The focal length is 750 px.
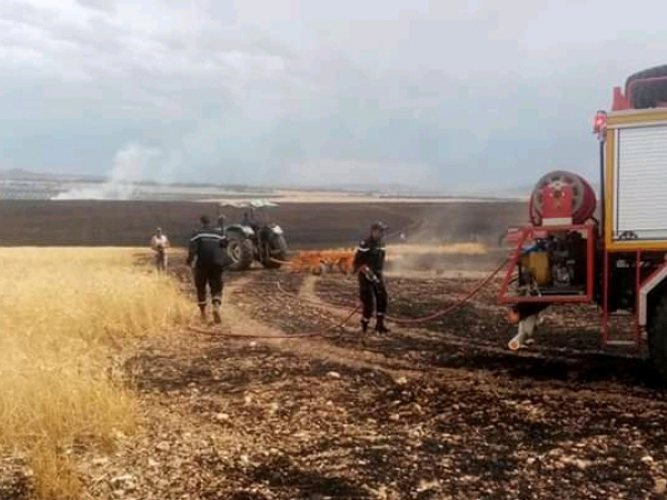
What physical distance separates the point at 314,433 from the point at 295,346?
432cm

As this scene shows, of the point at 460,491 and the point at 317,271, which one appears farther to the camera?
the point at 317,271

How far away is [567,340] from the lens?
10.4 meters

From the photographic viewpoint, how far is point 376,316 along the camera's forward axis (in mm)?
12043

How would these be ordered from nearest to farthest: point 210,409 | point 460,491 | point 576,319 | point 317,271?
point 460,491, point 210,409, point 576,319, point 317,271

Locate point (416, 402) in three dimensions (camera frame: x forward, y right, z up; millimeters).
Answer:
(7157, 798, -1471)

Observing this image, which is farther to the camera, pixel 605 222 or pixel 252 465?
pixel 605 222

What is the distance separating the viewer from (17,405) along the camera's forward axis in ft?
20.2

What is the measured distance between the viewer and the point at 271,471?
5397 millimetres

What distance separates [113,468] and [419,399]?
3048mm

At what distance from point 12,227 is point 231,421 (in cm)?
5270

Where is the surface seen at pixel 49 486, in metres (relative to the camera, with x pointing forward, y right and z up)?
(4.92, -1.86, -1.55)

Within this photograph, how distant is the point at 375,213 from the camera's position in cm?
7312

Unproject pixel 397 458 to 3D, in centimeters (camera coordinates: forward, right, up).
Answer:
(558, 48, -156)

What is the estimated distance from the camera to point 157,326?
12.0 m

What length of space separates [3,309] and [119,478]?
652 centimetres

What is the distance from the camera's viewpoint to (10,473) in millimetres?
5366

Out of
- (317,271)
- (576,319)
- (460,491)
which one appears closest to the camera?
(460,491)

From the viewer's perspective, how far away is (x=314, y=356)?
32.0 feet

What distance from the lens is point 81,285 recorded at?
13536 mm

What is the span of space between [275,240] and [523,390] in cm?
1671

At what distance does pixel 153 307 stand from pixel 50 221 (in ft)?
166
